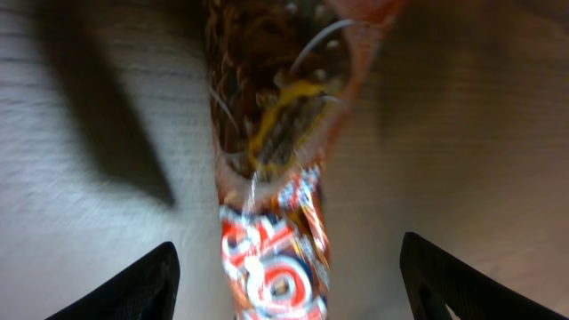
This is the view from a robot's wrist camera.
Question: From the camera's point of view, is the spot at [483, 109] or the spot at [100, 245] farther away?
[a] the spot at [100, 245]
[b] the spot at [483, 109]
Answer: b

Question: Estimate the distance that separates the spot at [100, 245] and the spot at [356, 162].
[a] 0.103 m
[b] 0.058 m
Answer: a

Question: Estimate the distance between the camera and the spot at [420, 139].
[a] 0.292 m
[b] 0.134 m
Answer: b

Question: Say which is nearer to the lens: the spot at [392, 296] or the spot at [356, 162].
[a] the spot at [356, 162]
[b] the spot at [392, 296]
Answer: a

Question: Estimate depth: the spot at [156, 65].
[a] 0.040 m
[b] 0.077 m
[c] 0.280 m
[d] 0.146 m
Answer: b

